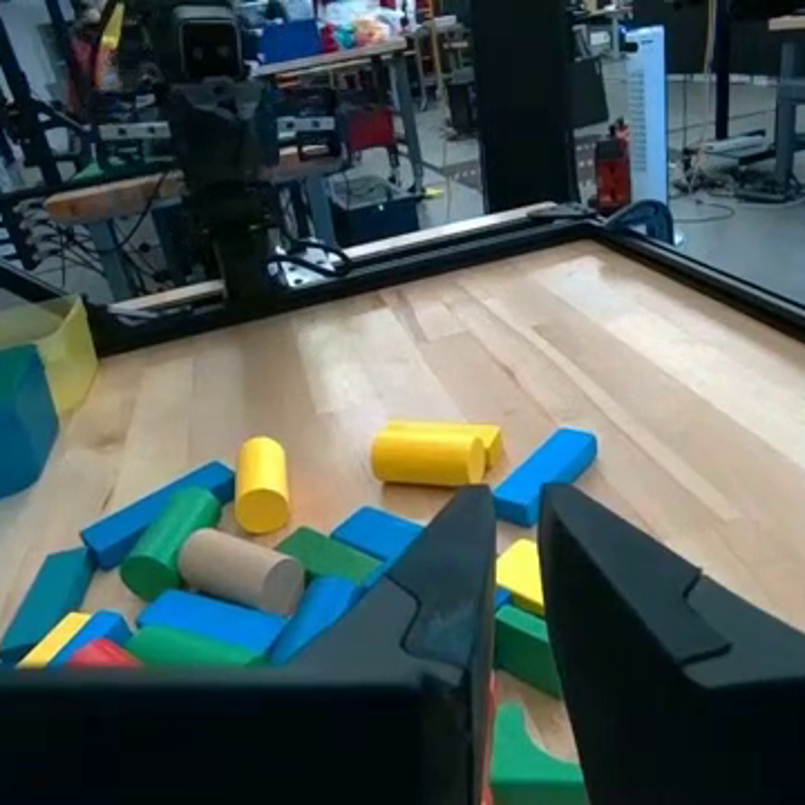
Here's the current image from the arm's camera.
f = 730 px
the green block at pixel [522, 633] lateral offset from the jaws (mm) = right 21
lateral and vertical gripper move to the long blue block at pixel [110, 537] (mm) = left 193, then down 155
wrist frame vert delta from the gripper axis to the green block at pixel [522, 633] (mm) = down 124
